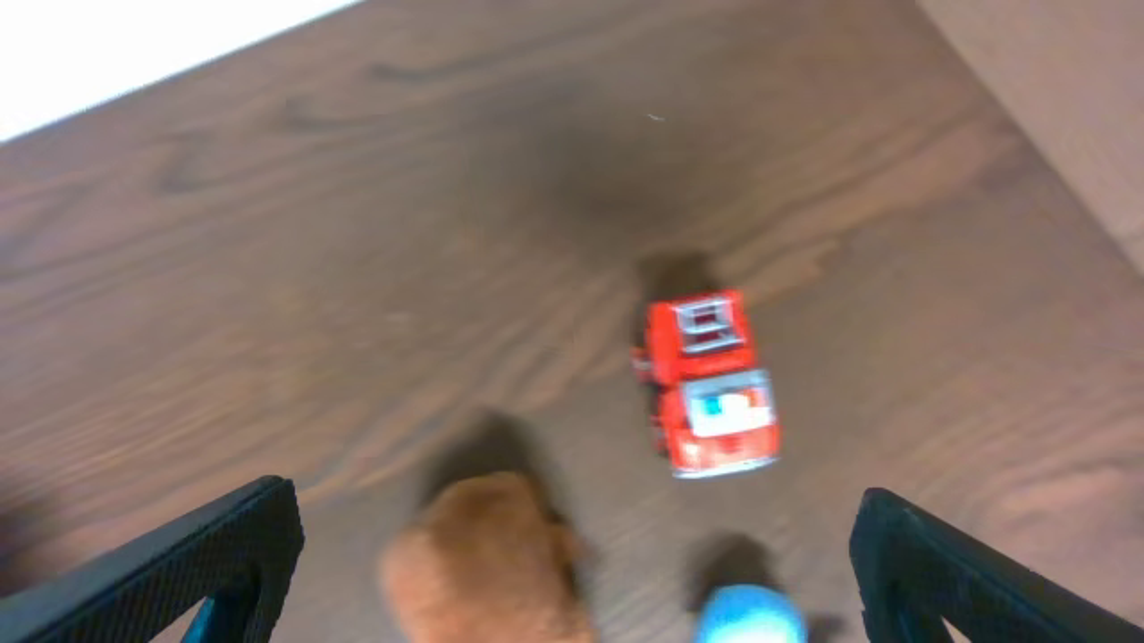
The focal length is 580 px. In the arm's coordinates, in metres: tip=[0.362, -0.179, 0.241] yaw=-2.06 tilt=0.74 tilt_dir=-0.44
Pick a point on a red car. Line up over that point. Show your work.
Red car: at (698, 363)
Where the gripper would land: (589, 511)
Offset right in the image ≈ 0.056 m
Offset up in the image ≈ 0.073 m
Image right, in the arm's axes = (cos(yaw), sin(yaw)) = (cos(-2.06), sin(-2.06)) = (-0.470, -0.883)
Image up, in the arm's axes = (-sin(yaw), cos(yaw)) = (0.883, -0.470)
Move = offset right × image right + offset up × image up = 0.056 × (-0.470, -0.883) + 0.073 × (0.883, -0.470) = (0.038, -0.084) m
Target = tip + move = (0.362, -0.179) + (0.038, -0.084) = (0.400, -0.263) m
Length of the move = √(0.038² + (-0.084)²) = 0.092 m
Lined up before moving (within 0.02 m)? 0.092 ≥ 0.02, so no
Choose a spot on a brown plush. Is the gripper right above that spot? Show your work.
Brown plush: at (478, 561)
Where the gripper would land: (589, 511)
Offset right in the image ≈ -0.054 m
Offset up in the image ≈ -0.023 m
Image right, in the arm's axes = (cos(yaw), sin(yaw)) = (cos(-2.06), sin(-2.06)) = (-0.470, -0.883)
Image up, in the arm's axes = (-sin(yaw), cos(yaw)) = (0.883, -0.470)
Move = offset right × image right + offset up × image up = -0.054 × (-0.470, -0.883) + (-0.023) × (0.883, -0.470) = (0.005, 0.058) m
Target = tip + move = (0.362, -0.179) + (0.005, 0.058) = (0.367, -0.121) m
Length of the move = √(0.005² + 0.058²) = 0.058 m
Lined up (within 0.02 m)? 0.058 ≥ 0.02, so no
